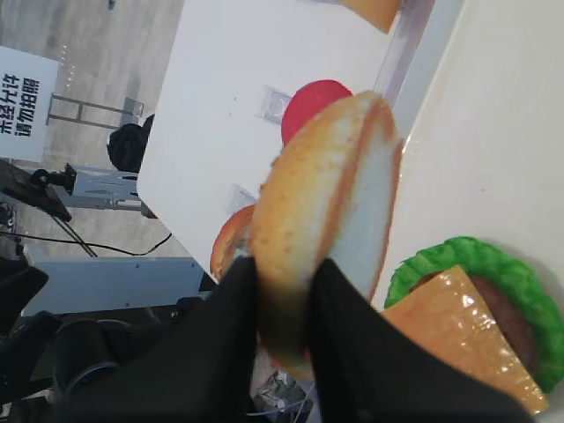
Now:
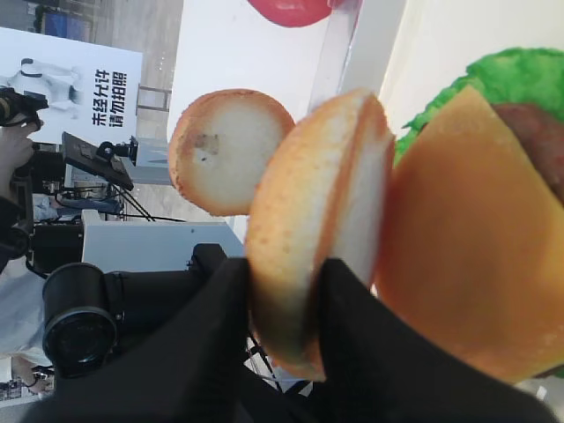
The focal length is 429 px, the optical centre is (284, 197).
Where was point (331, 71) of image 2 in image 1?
hidden
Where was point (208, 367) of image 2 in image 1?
on the gripper
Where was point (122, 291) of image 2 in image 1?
[127, 345]
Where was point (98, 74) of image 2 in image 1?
[6, 79]
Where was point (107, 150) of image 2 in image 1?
[43, 178]
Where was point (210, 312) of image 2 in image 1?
on the gripper
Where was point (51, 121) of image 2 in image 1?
out of view
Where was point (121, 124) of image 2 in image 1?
[28, 134]
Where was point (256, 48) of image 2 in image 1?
[254, 147]
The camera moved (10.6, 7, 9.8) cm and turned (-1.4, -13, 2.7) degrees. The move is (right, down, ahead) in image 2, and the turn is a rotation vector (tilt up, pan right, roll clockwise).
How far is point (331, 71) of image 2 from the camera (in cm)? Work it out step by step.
In image 1: hidden, so can't triangulate
Estimated depth ≈ 26.1 cm
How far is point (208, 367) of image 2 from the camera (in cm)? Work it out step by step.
In image 1: it moves with the camera, so can't triangulate
Estimated depth ≈ 6.8 cm
